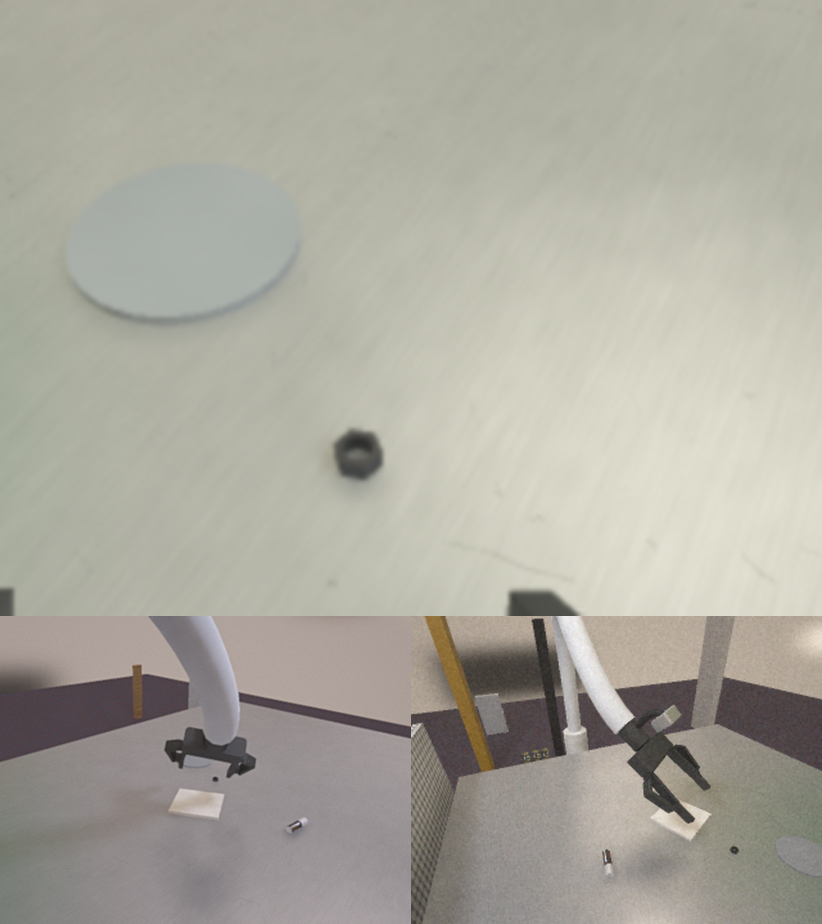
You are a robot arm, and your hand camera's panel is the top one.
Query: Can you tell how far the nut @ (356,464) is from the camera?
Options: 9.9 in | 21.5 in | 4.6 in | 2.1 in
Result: 9.9 in
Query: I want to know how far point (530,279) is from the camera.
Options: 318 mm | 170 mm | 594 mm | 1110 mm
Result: 318 mm
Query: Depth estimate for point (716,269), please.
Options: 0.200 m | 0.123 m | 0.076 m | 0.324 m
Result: 0.324 m
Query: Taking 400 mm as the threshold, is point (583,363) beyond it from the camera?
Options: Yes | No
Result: No
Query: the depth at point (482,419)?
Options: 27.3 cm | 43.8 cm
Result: 27.3 cm
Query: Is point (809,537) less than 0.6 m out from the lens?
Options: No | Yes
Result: Yes
